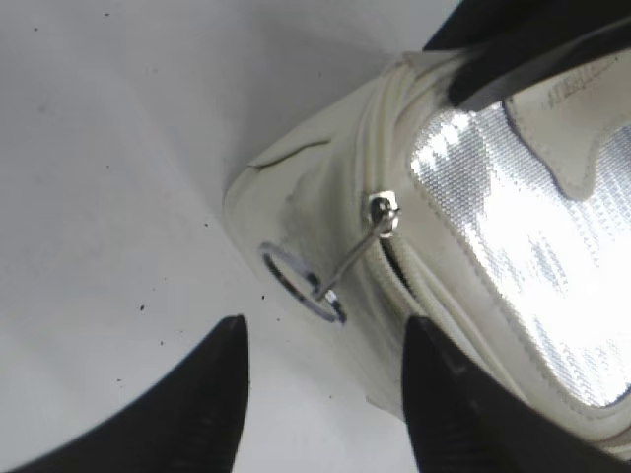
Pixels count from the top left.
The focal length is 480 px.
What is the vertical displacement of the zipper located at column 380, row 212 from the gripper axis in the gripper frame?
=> Up by 3.4 centimetres
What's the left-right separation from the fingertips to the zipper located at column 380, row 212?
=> Right by 1.3 centimetres
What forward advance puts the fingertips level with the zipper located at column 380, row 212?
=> About 1.5 centimetres
